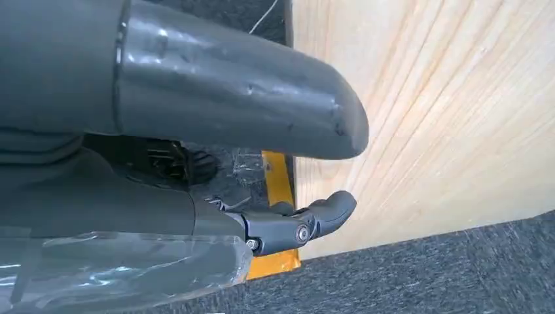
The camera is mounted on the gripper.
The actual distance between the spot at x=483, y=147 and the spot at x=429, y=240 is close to 489 mm.
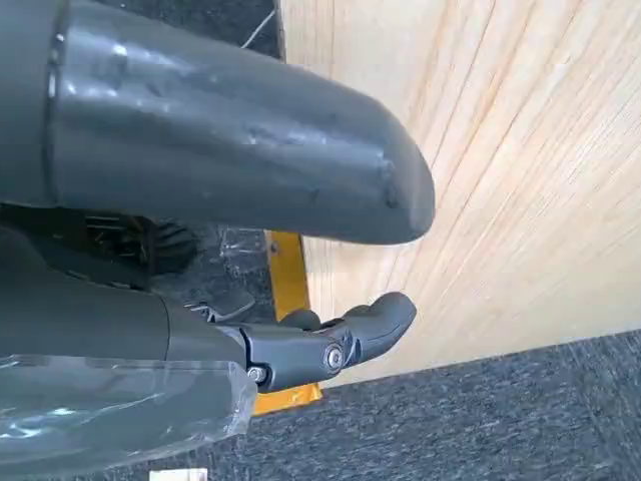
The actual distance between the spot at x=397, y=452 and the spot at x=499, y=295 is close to 355 mm.
